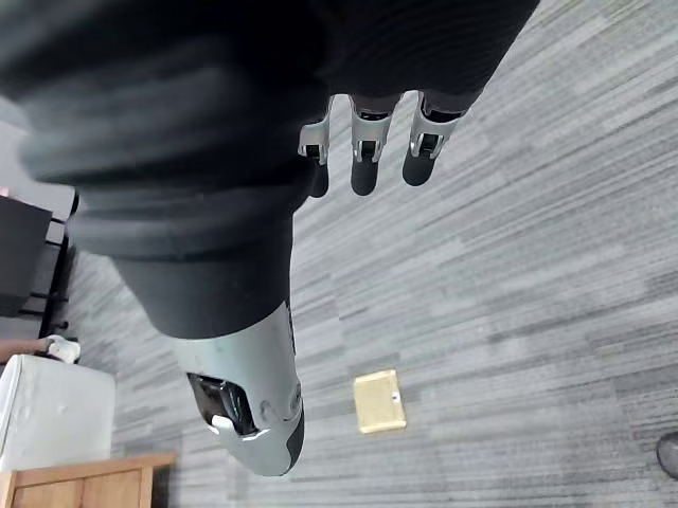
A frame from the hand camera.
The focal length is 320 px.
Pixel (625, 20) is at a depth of 0.59 meters.
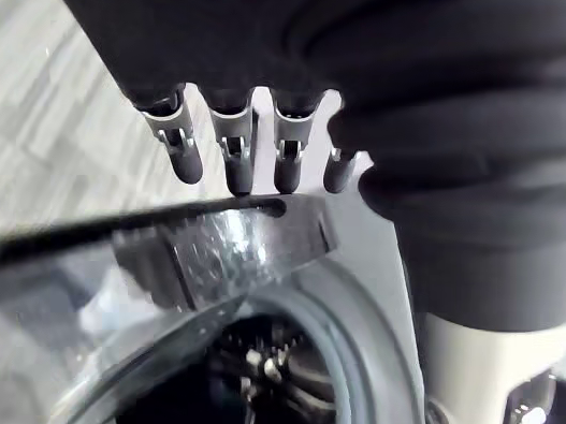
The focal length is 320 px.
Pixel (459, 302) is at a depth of 0.08 meters.
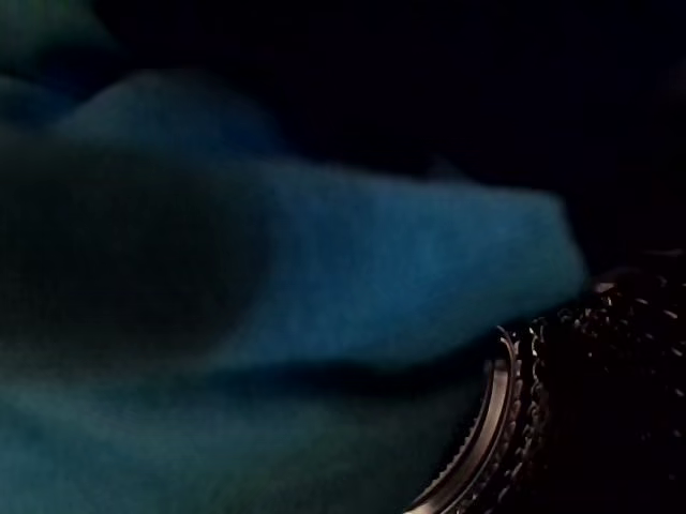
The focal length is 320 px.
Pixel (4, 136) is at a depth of 0.05 meters.
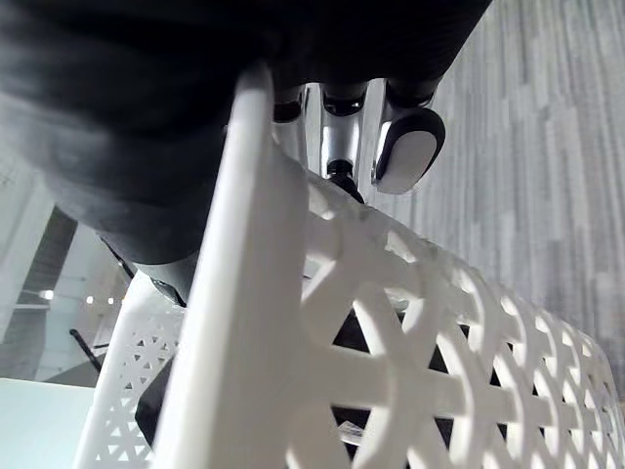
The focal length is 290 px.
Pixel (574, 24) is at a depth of 0.72 meters.
